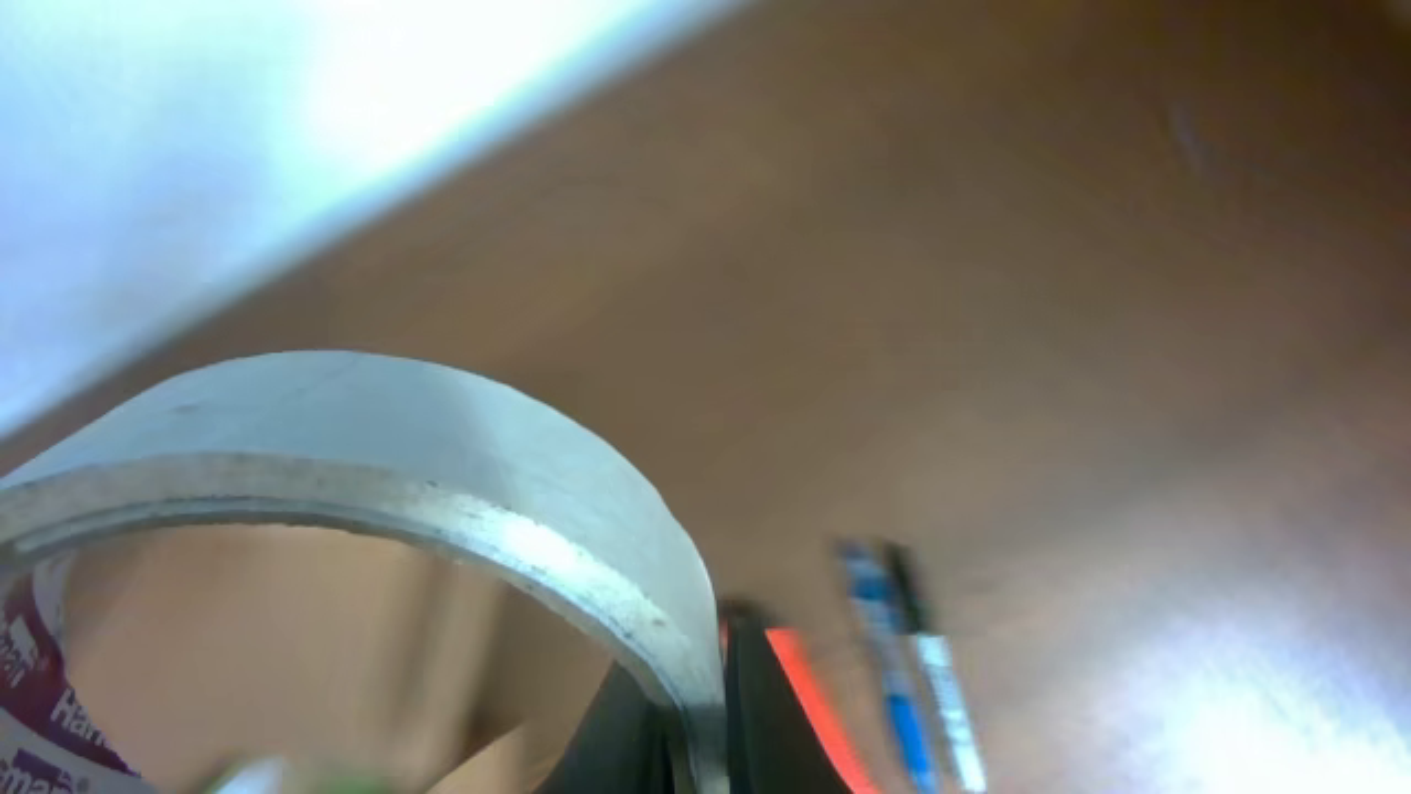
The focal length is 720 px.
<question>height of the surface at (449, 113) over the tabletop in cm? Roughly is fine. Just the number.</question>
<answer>3</answer>
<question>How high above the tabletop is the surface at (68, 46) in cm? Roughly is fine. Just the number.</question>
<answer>20</answer>
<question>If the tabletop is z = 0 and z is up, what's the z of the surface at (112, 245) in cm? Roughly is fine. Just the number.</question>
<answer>9</answer>
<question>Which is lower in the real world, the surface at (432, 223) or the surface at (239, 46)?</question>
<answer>surface at (432, 223)</answer>
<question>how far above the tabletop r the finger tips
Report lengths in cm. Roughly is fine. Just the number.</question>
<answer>34</answer>
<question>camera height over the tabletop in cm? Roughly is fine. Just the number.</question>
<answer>44</answer>
